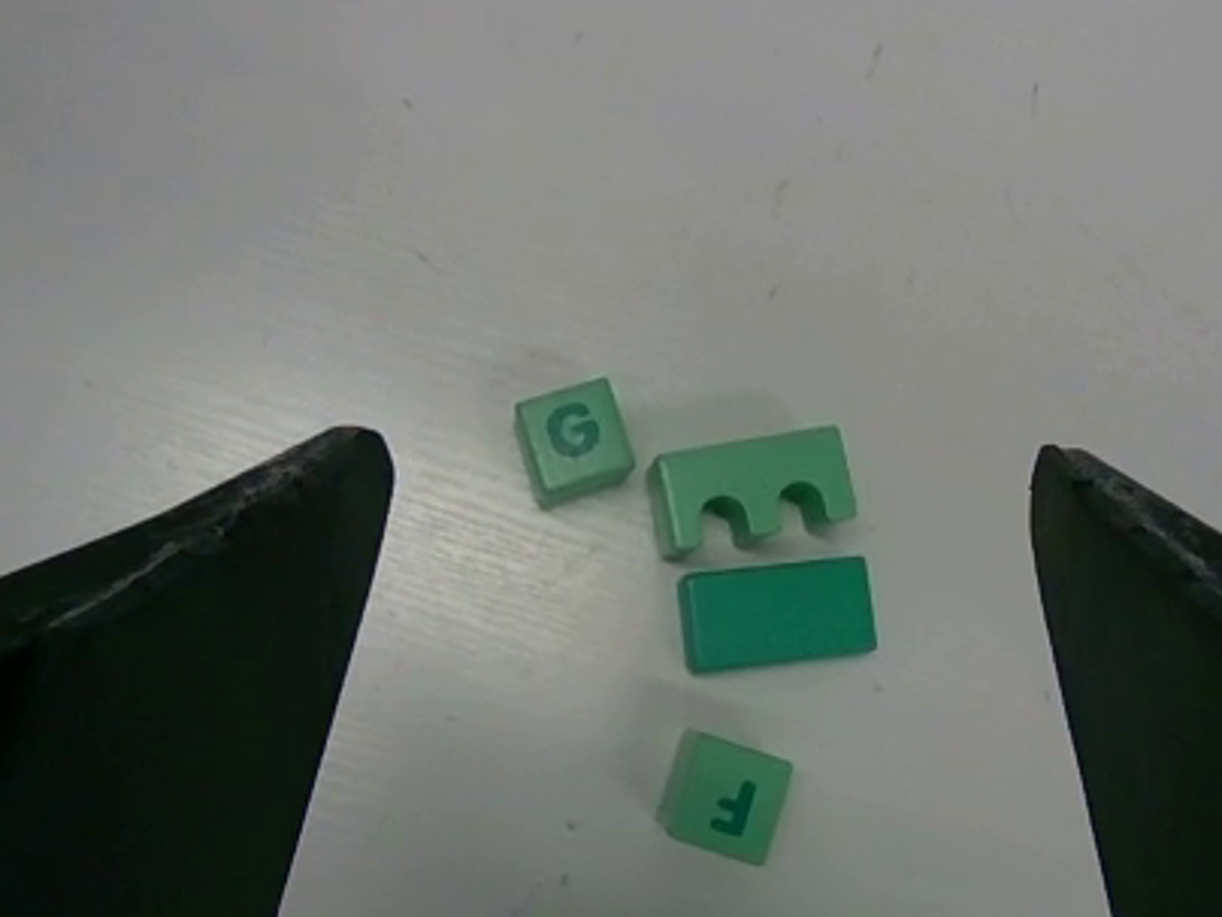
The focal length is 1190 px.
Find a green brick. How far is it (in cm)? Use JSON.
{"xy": [727, 791], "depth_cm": 33.8}
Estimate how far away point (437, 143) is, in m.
0.401
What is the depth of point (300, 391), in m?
0.371
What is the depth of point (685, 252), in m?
0.409
